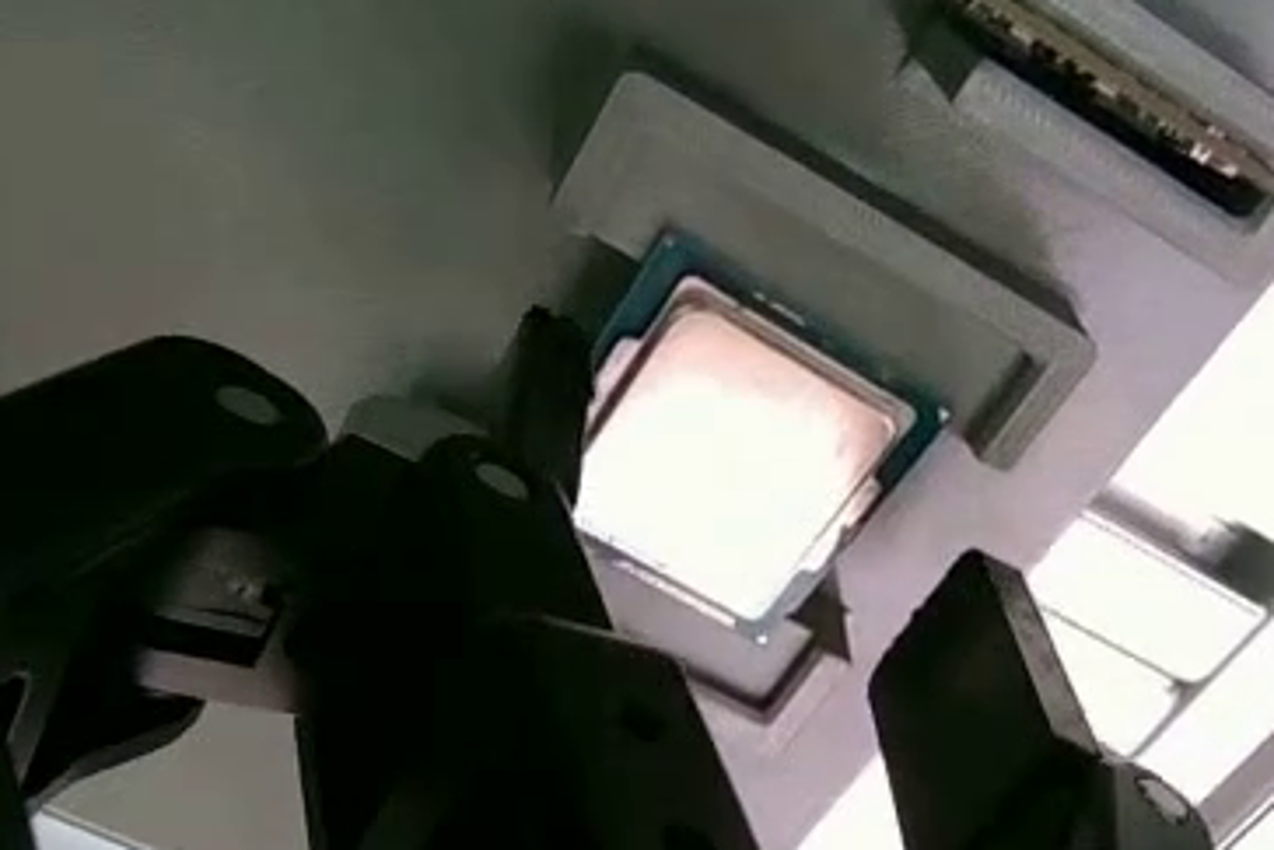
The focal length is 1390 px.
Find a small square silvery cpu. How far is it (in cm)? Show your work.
Pixel: (747, 442)
Edge pixels: (641, 575), (808, 321)
Size in pixels = √((808 - 641)² + (575 - 321)²) = 304 px
Actual size ≈ 3.5 cm
Depth = focal length × actual size / size in pixels = 1390 × 3.5 / 304 = 16.0 cm
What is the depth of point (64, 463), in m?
0.096
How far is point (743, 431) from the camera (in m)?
0.152
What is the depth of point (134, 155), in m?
0.150
